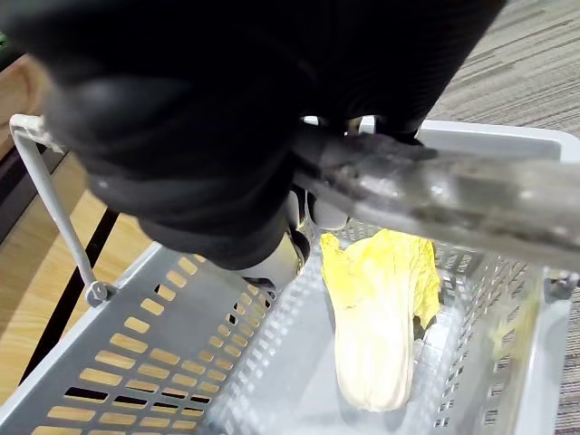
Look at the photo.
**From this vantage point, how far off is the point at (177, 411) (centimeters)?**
about 26.8 cm

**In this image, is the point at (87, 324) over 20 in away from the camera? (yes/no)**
no

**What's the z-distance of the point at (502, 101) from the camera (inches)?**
about 31.1 in

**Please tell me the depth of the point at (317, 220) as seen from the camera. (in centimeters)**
about 11.3 cm

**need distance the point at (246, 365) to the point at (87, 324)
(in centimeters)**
about 18.6 cm

